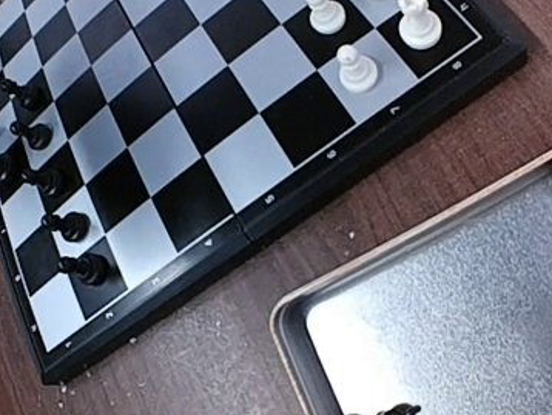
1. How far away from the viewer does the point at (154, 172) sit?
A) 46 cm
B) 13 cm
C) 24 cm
C
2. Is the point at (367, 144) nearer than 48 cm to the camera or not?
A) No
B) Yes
B
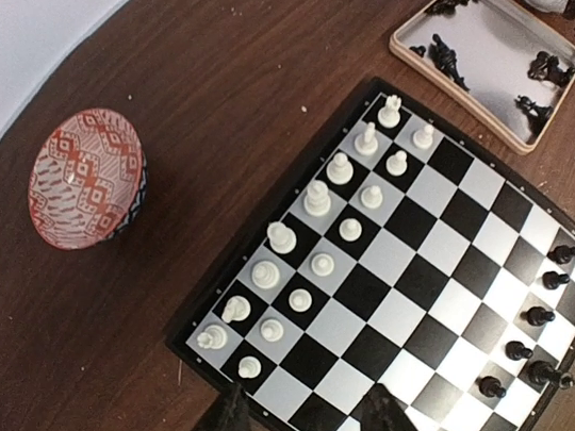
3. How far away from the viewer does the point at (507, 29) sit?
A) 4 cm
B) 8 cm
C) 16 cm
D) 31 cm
D
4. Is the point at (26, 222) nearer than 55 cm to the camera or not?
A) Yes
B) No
A
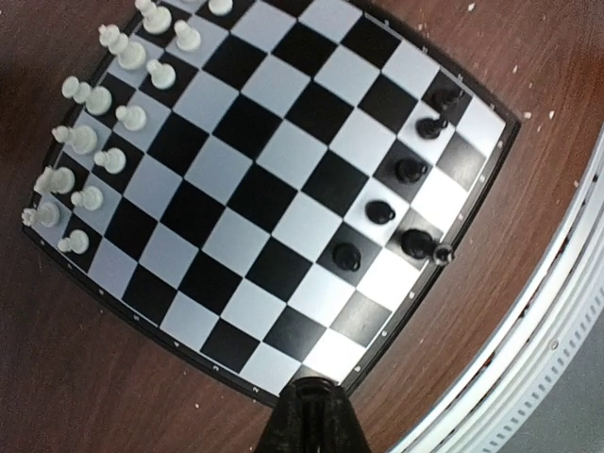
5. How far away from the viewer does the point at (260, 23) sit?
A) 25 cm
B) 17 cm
B
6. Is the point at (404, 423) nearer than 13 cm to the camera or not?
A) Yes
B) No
B
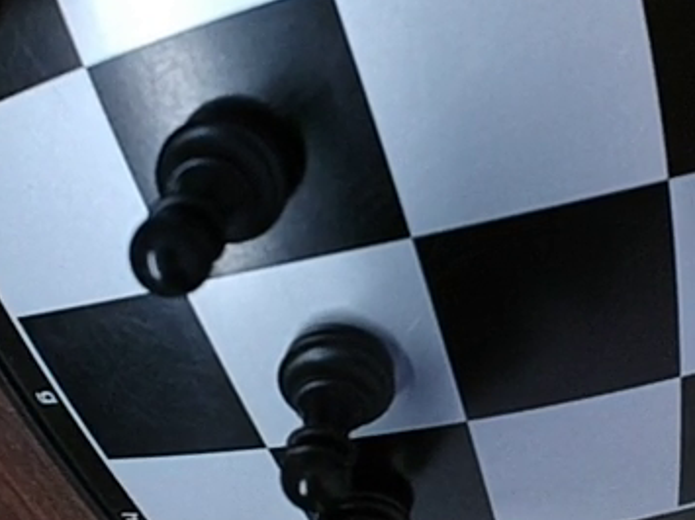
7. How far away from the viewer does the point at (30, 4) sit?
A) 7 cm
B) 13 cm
A
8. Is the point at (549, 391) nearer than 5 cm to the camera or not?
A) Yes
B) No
B
